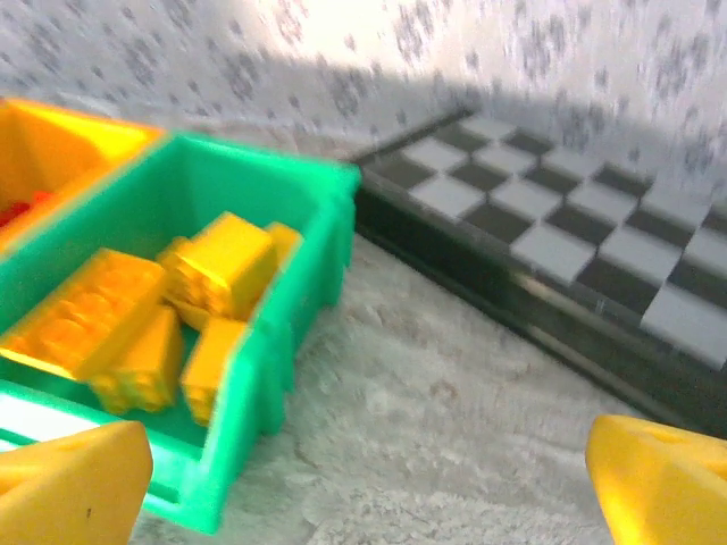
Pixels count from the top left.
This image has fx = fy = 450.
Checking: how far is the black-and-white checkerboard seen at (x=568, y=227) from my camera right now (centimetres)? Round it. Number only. 29
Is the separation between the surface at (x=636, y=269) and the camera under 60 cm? Yes
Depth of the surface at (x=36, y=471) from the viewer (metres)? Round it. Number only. 0.07
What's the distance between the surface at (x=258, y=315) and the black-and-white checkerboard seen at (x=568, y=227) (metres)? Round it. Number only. 0.22
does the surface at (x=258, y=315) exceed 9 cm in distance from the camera Yes
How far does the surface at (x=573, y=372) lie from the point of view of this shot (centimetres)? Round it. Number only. 25
